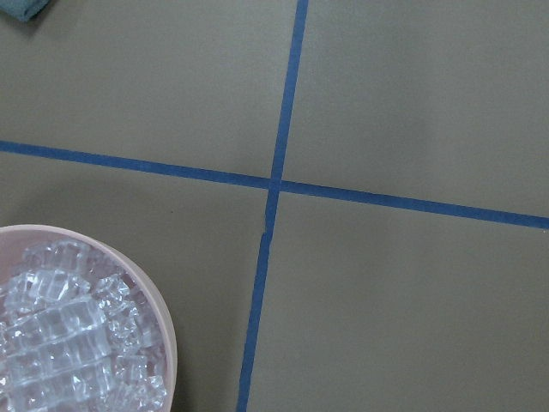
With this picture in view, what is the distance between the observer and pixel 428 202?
0.355 metres

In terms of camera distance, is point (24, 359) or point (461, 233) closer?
point (24, 359)

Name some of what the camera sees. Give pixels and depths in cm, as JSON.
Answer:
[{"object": "pink bowl", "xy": [159, 318], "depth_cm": 26.3}]

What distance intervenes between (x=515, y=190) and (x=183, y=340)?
1.071 feet

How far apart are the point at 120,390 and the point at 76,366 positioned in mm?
38

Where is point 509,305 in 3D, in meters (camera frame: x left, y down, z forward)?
(-0.205, 0.088, 0.348)

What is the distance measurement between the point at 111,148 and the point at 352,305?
263 millimetres

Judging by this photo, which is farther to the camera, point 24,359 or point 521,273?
point 521,273

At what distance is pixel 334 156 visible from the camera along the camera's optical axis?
361mm

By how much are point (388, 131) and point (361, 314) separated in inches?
6.53

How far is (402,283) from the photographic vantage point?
0.353 m

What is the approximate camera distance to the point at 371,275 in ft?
1.161

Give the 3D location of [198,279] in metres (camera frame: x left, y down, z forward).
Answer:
(0.070, 0.068, 0.359)

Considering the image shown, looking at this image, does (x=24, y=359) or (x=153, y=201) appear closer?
(x=24, y=359)

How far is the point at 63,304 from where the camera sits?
300mm

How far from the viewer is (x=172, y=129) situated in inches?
14.46

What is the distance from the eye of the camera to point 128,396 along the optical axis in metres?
0.303

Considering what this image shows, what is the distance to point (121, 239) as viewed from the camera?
1.193 feet
